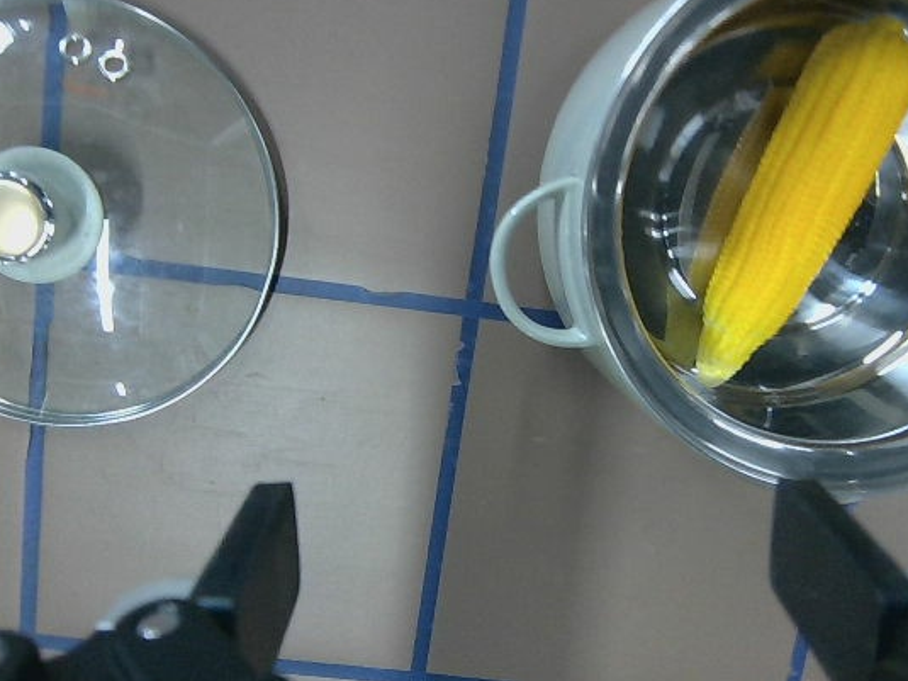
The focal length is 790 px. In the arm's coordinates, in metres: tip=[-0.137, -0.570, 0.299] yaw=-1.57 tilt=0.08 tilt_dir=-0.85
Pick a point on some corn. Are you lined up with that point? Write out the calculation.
Corn: at (801, 196)
Going straight down, the gripper lands at: (475, 300)
Offset right in the picture ~ 0.148 m
Offset up in the picture ~ 0.058 m
Picture right, in the arm's axes = (cos(yaw), sin(yaw)) = (cos(-1.57), sin(-1.57)) = (0.001, -1.000)
Picture up, in the arm's axes = (-sin(yaw), cos(yaw)) = (1.000, 0.001)
Move = offset right * picture right + offset up * picture up = 0.148 * (0.001, -1.000) + 0.058 * (1.000, 0.001) = (0.058, -0.148) m
Goal = tip + move = (-0.137, -0.570) + (0.058, -0.148) = (-0.079, -0.718) m
Distance to move = sqrt(0.058**2 + (-0.148)**2) = 0.159 m
Lined up (within 0.02 m)? 0.159 >= 0.02, so no
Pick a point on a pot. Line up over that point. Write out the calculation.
Pot: at (596, 163)
Going straight down, the gripper lands at: (475, 300)
Offset right in the picture ~ 0.043 m
Offset up in the picture ~ 0.072 m
Picture right, in the arm's axes = (cos(yaw), sin(yaw)) = (cos(-1.57), sin(-1.57)) = (0.001, -1.000)
Picture up, in the arm's axes = (-sin(yaw), cos(yaw)) = (1.000, 0.001)
Move = offset right * picture right + offset up * picture up = 0.043 * (0.001, -1.000) + 0.072 * (1.000, 0.001) = (0.072, -0.043) m
Goal = tip + move = (-0.137, -0.570) + (0.072, -0.043) = (-0.065, -0.613) m
Distance to move = sqrt(0.072**2 + (-0.043)**2) = 0.084 m
Lined up before moving (within 0.02 m)? 0.084 >= 0.02, so no
